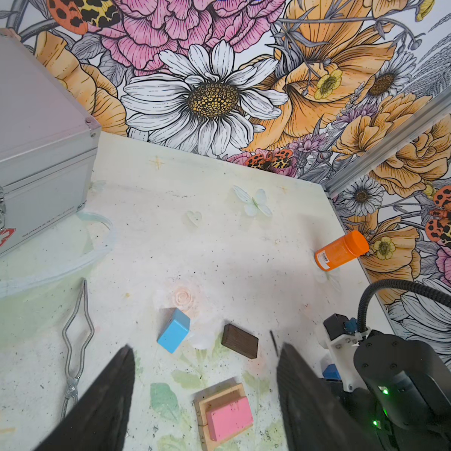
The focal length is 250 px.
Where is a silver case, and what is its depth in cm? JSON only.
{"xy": [22, 147], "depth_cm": 23.0}
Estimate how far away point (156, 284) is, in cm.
39.9
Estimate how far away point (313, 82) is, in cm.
53.1
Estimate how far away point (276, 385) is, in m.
0.41
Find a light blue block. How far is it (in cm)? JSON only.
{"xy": [175, 332], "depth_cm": 35.6}
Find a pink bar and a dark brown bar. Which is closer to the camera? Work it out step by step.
Pink bar: pixel (230, 418), depth ≈ 32.6 cm
Dark brown bar: pixel (238, 340), depth ≈ 40.1 cm
Depths: 32.6 < 40.1
Answer: pink bar
